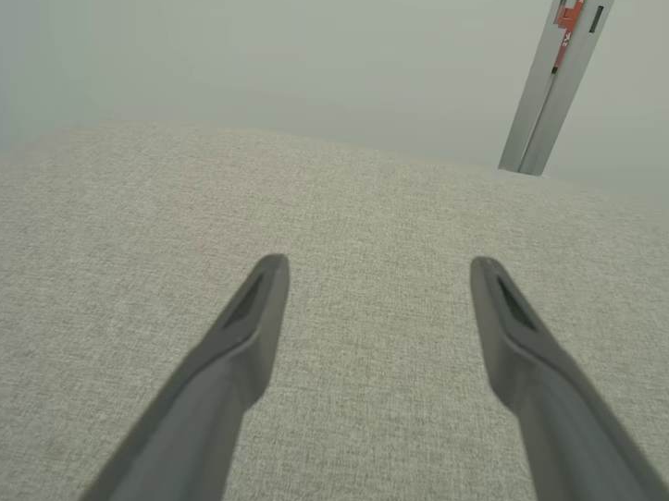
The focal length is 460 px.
Q: Along the viewing direction, how far away is point (604,434)? Tell me briefly.
A: Close to 0.061 meters.
Q: Distance of point (588,429) from the lens? Tell me briefly.
A: Around 0.062 meters.
Q: Point (204,359) — depth? Answer in a sentence.
A: The depth is 0.076 meters.
Q: Work out which of point (320,31) and point (204,270) is closer to the camera. Answer in a sentence.
A: Point (204,270) is closer to the camera.
Q: Estimate the camera's range to point (478,394). Tell me briefly.
A: Around 0.207 meters.
Q: What depth would a depth sensor at the camera report for point (571,189)? Tell me briefly.
A: 0.405 meters from the camera.
